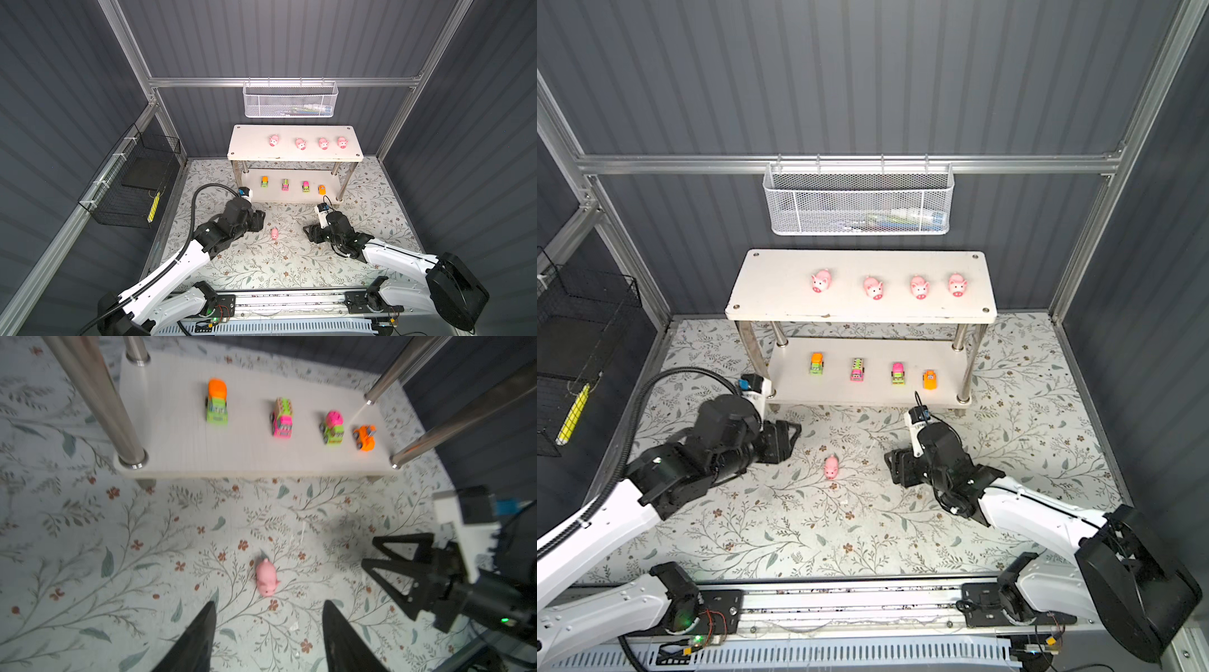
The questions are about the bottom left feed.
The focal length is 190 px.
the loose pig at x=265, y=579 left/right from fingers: Left by 0.2cm
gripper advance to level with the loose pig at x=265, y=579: 13.5cm
